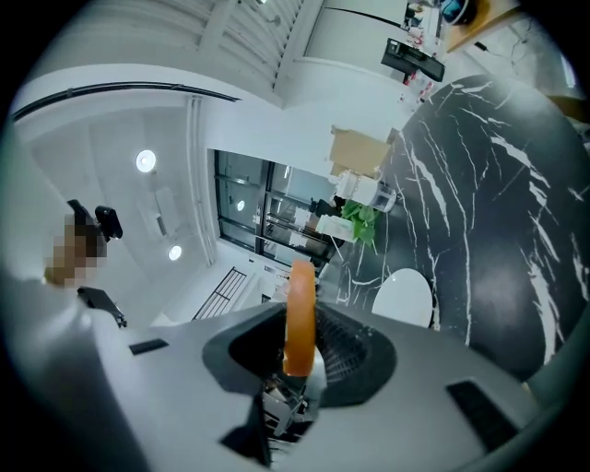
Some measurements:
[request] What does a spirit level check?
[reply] A spirit level checks whether a surface is perfectly horizontal or vertical.
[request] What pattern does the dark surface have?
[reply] The dark surface has a marble pattern with white veins.
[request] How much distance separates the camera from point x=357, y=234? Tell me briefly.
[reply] Somewhere near 0.50 metres.
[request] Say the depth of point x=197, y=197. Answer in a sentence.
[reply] Point x=197, y=197 sits about 3.76 metres away.
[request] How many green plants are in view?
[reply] There is one green plant in view.
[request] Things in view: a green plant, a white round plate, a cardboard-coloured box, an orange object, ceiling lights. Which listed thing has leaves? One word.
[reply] Plant
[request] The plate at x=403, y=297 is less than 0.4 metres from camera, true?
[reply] yes
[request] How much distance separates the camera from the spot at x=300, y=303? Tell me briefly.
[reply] 0.09 metres from the camera.
